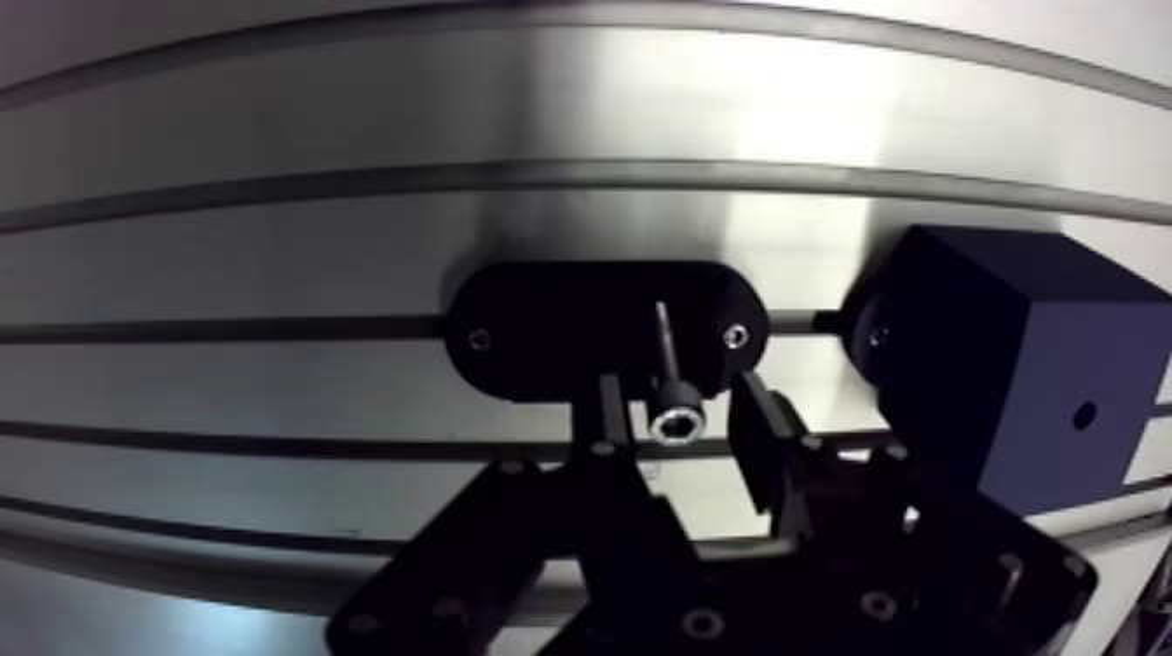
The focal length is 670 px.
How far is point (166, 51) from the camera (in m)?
0.185
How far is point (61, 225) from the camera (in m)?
0.204
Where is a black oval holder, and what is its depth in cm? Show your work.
Pixel: (541, 332)
Edge pixels: (442, 333), (769, 328)
Size in pixels = sqrt((769 - 442)**2 + (333 - 328)**2) = 327 px
Actual size ~ 10.6 cm
Depth = focal length * actual size / size in pixels = 670 * 10.6 / 327 = 21.7 cm
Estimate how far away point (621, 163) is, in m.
0.205
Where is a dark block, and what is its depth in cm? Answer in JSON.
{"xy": [1029, 349], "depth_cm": 14.6}
